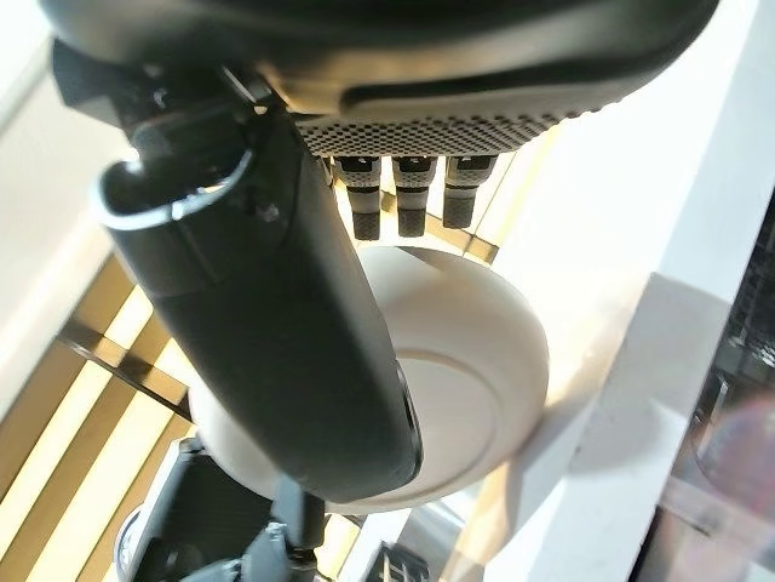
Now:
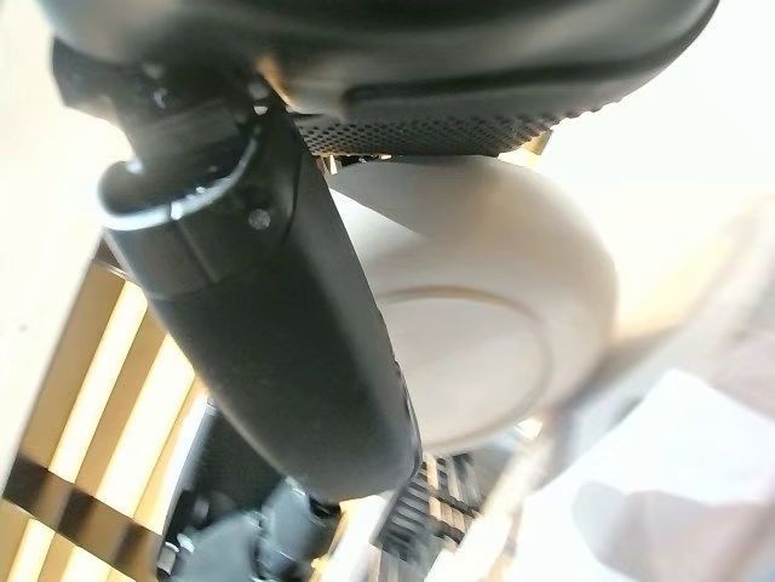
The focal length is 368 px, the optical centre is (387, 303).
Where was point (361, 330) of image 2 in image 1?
on the gripper
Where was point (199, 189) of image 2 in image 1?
on the gripper
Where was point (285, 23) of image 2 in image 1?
on the gripper
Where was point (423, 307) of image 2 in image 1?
hidden
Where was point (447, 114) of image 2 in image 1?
on the gripper
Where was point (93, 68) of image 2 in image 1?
on the gripper
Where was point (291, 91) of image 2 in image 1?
on the gripper
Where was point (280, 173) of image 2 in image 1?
on the gripper
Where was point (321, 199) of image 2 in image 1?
on the gripper
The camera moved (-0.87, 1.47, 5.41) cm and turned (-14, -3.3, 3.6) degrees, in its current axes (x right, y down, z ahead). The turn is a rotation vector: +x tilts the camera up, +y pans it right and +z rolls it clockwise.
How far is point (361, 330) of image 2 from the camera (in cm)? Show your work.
Same point in image 1: it moves with the camera, so can't triangulate
Depth ≈ 6.5 cm
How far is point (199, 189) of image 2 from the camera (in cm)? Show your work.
Same point in image 1: it moves with the camera, so can't triangulate
Depth ≈ 4.7 cm
